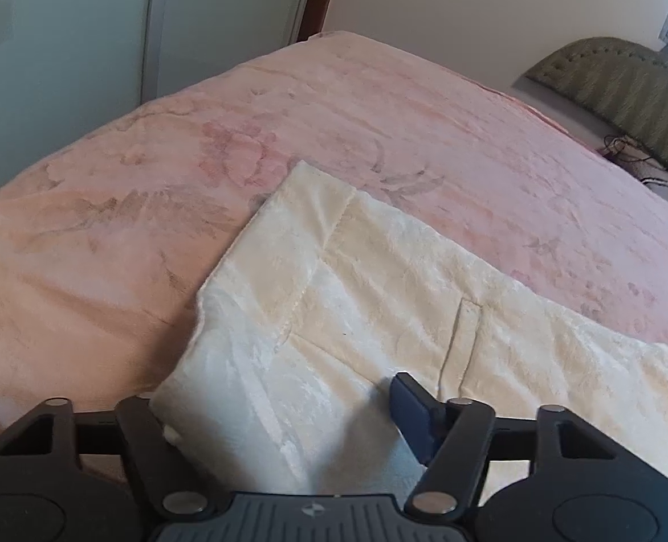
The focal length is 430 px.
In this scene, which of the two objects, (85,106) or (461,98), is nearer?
(461,98)

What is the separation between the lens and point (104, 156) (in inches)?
8.99

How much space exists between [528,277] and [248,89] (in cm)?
27.5

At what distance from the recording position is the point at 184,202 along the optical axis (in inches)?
8.59

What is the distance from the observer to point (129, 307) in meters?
0.163

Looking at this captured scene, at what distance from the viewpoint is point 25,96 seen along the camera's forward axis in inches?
18.71

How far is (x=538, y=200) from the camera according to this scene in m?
0.390

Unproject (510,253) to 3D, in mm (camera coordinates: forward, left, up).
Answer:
(301, -133, 14)

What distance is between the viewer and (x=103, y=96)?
65.0 centimetres

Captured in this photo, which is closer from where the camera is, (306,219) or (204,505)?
(204,505)

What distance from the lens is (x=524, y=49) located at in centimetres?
120.9

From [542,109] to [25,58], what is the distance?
148.3 centimetres

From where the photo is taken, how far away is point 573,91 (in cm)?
119.1

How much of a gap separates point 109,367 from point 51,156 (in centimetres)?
16.8

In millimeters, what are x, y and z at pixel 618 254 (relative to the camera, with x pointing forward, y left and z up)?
(382, -304, 19)

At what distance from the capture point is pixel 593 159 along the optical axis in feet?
1.997

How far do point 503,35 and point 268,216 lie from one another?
1424 mm

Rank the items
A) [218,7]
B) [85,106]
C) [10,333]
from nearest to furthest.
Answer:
[10,333] < [85,106] < [218,7]

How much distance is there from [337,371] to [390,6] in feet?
4.974

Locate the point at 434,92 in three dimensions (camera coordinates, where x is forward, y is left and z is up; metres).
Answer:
(0.519, -0.134, 0.236)

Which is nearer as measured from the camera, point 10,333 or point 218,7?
point 10,333

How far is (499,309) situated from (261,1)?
119.8 cm

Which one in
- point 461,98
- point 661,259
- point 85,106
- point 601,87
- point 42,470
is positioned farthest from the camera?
point 601,87
